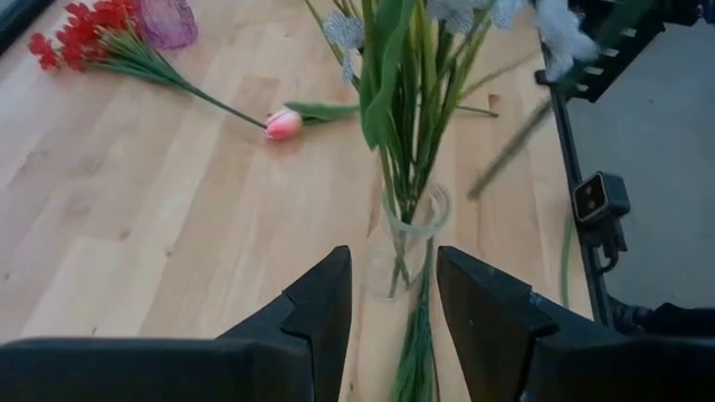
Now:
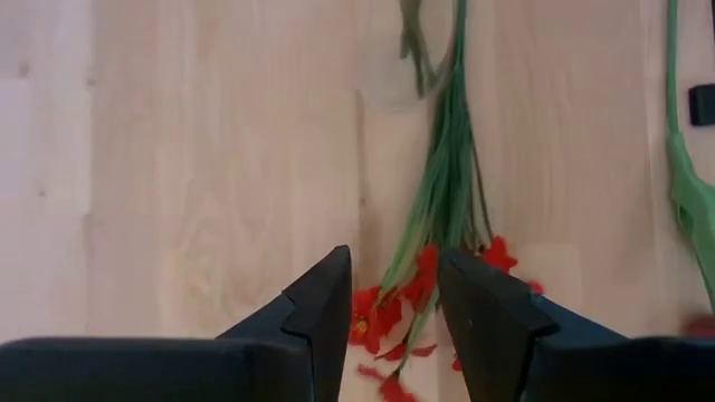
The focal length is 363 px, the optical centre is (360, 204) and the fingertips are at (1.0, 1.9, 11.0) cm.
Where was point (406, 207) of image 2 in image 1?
[387, 383]
